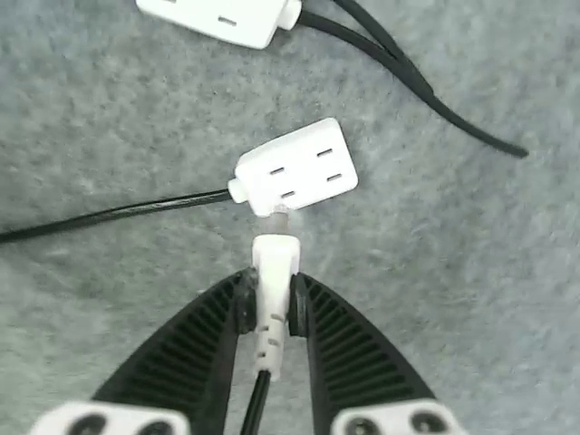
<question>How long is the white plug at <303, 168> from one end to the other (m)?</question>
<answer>I make the white plug at <303, 168> about 0.056 m.</answer>
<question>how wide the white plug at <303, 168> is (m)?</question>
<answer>About 0.032 m.</answer>
